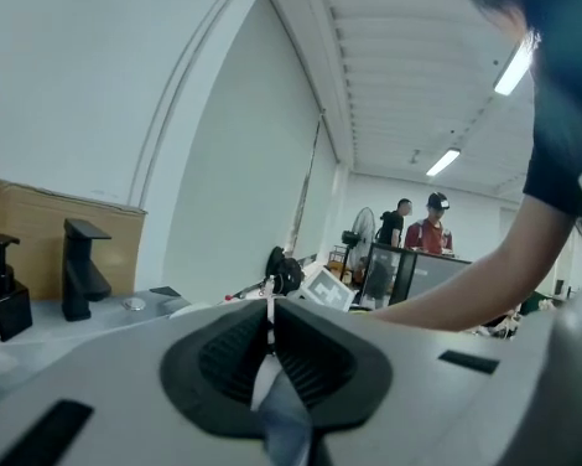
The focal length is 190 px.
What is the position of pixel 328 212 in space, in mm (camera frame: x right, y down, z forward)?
(753, -398, 3657)

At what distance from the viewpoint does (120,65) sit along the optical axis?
202 millimetres

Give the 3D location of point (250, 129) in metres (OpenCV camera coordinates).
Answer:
(-0.228, -0.602, 0.959)

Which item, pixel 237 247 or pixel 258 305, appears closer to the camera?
pixel 258 305

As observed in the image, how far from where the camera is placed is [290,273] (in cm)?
170.3

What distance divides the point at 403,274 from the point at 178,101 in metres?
1.415

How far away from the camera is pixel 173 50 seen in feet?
0.960

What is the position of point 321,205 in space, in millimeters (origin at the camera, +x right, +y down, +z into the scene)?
(513, -462, 3082)

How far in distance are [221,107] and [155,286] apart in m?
0.792

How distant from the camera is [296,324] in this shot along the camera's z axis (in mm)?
92

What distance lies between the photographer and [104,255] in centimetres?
28.3

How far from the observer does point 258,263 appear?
149.7 centimetres

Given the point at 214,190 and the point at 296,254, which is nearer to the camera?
the point at 214,190

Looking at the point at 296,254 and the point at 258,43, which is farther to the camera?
the point at 296,254

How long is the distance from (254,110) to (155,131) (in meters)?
0.771

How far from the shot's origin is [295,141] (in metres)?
1.592

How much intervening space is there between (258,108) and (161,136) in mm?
809

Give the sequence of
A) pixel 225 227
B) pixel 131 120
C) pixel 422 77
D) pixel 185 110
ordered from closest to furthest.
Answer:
pixel 131 120, pixel 185 110, pixel 225 227, pixel 422 77

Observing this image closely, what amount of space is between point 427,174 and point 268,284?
336.6 centimetres

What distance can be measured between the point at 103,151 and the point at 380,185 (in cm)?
442.6

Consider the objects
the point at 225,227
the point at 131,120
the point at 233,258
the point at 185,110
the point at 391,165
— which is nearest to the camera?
the point at 131,120

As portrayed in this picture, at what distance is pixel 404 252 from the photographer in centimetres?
121.7

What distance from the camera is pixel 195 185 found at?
0.705 m
